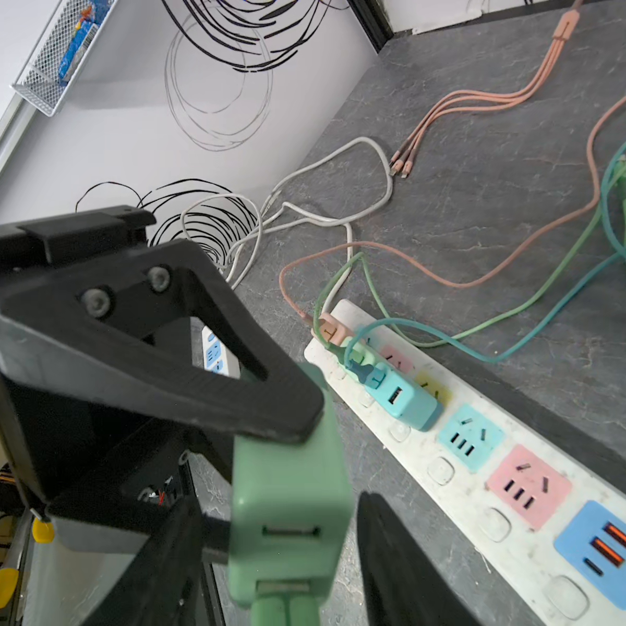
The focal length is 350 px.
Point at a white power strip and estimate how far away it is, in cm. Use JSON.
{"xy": [599, 566], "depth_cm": 18.4}
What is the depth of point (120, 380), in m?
0.08
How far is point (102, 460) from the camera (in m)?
0.12
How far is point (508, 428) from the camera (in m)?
0.24
